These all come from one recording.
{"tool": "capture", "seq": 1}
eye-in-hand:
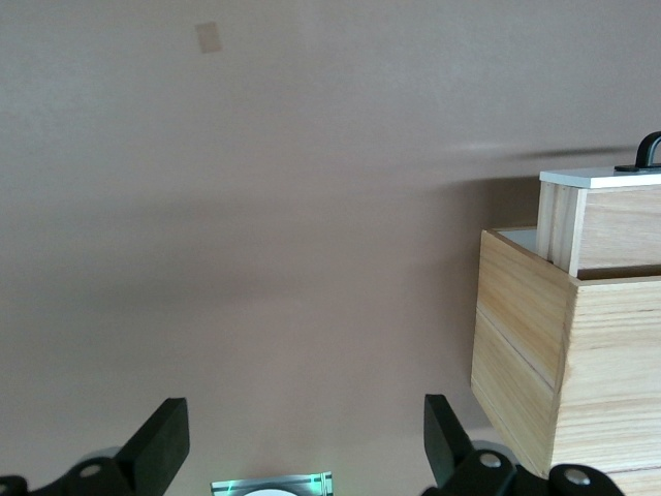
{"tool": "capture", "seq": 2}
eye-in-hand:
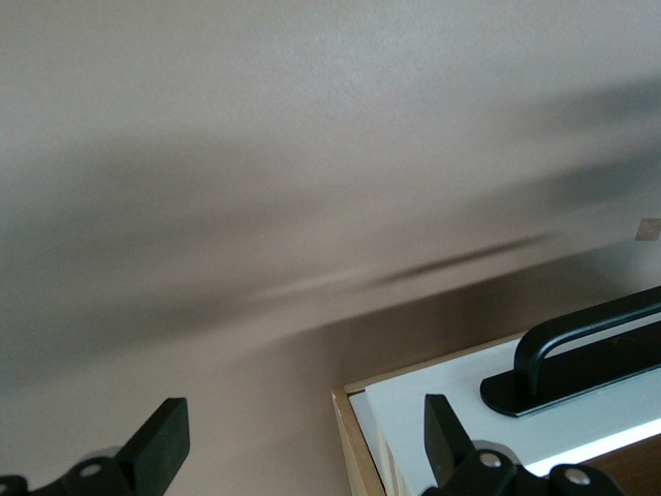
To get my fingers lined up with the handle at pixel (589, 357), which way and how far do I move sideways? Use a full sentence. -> The lateral offset of the handle at pixel (589, 357) from the gripper fingertips is 14.8 cm to the right.
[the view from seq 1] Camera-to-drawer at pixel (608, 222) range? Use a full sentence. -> The distance from the camera to the drawer at pixel (608, 222) is 41.5 cm.
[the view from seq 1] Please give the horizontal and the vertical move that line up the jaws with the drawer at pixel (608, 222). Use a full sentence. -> Aligning the claw with the drawer at pixel (608, 222) in the end effector's frame takes 29.8 cm to the right and 7.1 cm up.
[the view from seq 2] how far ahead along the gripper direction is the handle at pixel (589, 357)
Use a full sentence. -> Ignoring sideways offset, the handle at pixel (589, 357) is ahead of the fingertips along the approach axis by 5.1 cm.
